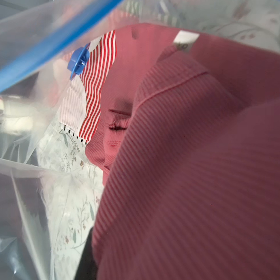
> I want to know how far the spot at pixel (87, 272) is from the camera.
approximately 2.6 inches
> Tell me: the spot at pixel (104, 273) or the spot at pixel (93, 74), which is nearer the camera?
the spot at pixel (104, 273)
> Is the camera more than 9.4 inches away from the spot at pixel (67, 142)?
yes
